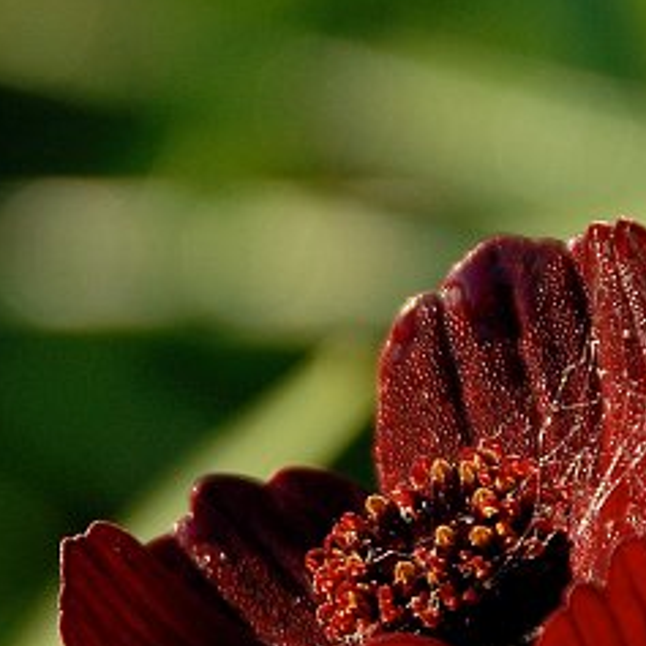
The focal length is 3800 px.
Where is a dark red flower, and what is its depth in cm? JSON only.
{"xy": [459, 590], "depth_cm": 17.7}
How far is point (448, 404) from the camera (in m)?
0.18
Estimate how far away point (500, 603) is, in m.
0.18
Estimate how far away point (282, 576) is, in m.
0.18
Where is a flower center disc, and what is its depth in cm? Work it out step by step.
Location: (448, 557)
Edges: (314, 592), (562, 521)
Size in the image = √((562 - 314)² + (592 - 521)²) = 258 px
Real size ≈ 1.2 cm
Depth = focal length · real size / size in the image = 3800 · 1.2 / 258 = 17.7 cm
